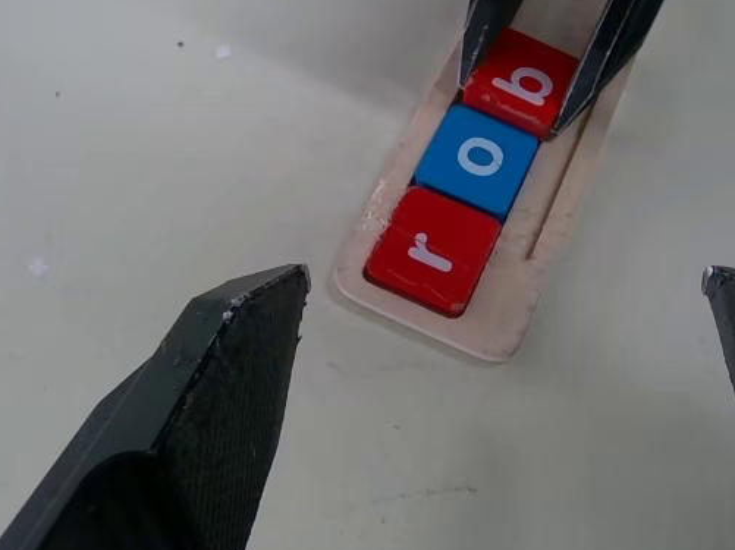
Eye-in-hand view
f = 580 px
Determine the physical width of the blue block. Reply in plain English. The real-world width of the blue block is close to 0.031 metres.
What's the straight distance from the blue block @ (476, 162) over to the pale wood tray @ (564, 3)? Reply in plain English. The distance separating the blue block @ (476, 162) and the pale wood tray @ (564, 3) is roughly 0.079 metres.
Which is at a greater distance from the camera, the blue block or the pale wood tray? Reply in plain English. In this photo, of the blue block and the pale wood tray, the more distant one is the pale wood tray.
